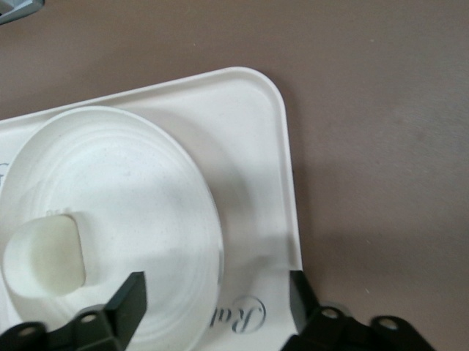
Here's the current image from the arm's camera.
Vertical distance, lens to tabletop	7.8 inches
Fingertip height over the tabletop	1.8 inches
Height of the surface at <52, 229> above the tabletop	0.9 inches
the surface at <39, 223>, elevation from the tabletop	1.1 inches
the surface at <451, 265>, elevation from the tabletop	0.0 inches
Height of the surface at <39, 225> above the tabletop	1.2 inches
